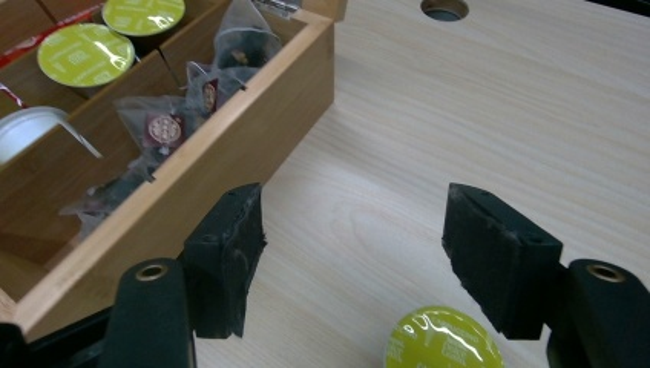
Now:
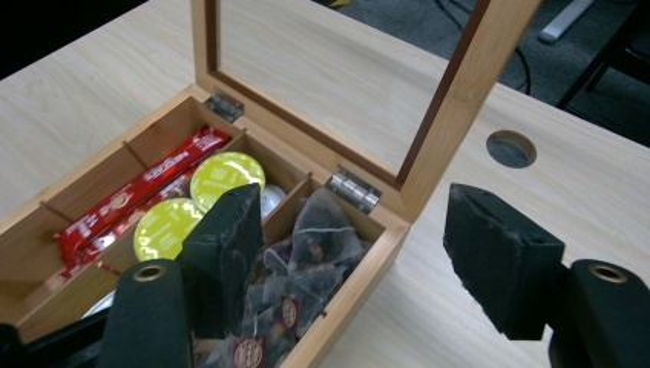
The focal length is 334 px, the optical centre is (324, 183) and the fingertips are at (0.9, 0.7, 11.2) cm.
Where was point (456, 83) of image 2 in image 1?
out of view
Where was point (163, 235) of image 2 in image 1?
[71, 52]
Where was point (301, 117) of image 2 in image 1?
out of view
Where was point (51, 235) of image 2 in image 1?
out of view
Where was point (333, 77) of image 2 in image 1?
out of view
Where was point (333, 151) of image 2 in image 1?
out of view
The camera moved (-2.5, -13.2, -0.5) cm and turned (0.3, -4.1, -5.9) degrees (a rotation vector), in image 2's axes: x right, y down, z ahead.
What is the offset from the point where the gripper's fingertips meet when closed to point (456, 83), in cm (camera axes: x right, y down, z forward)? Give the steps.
Match in image 1: out of view, so can't triangulate
Depth by eye ~ 16.6 cm
Right of the camera = (x - centre x) * depth / focal length = (456 - 324) * 16.6 / 334 = 6.6 cm
Down from the camera = (y - centre y) * depth / focal length = (83 - 183) * 16.6 / 334 = -5.0 cm
Offset = (right, down, depth) - fingertips = (6.6, -5.0, 16.6) - (0.9, 0.7, 11.2) = (5.7, -5.7, 5.4) cm
Between the fingers? no
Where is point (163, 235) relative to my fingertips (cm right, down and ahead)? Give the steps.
Match in image 1: (71, 52)
Lens distortion: small
With the camera's turn undone = (71, 52) rotated by (-0.3, 4.1, 5.9) degrees = (121, 37)
Shift in y = 37 - 235 = -198 px
Pixels from centre = 37 - 183 = -146 px
Depth = (focal length * move down - pixels from centre * move ahead) / shift = (334 * (-13.2) - (-146) * (-0.5)) / (-198) = (-4408.8 - 73) / (-198) = -4481.8 / (-198) = 22.6 cm
Right of the camera = (x - centre x) * depth / focal length = (163 - 324) * 22.6 / 334 = -10.9 cm
Down from the camera = (y - centre y) * depth / focal length = (235 - 183) * 22.6 / 334 = 3.5 cm
Offset = (right, down, depth) - fingertips = (-10.9, 3.5, 22.6) - (0.9, 0.7, 11.2) = (-11.8, 2.8, 11.4) cm
Between the fingers? no
